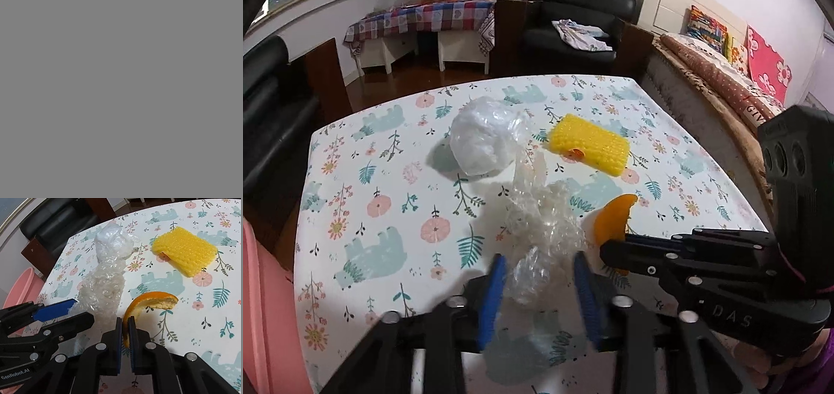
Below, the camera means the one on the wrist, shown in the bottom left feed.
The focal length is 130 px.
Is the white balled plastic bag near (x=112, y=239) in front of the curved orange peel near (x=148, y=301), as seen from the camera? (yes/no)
No.
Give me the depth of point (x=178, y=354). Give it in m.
Roughly 0.098 meters.
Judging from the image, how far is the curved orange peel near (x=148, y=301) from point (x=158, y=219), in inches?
Roughly 7.3 inches.
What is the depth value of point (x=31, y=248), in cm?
Roughly 85.3 centimeters.
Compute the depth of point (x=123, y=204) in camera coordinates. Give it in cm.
Roughly 180.1 centimeters.
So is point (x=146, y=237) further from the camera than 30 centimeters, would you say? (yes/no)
No.
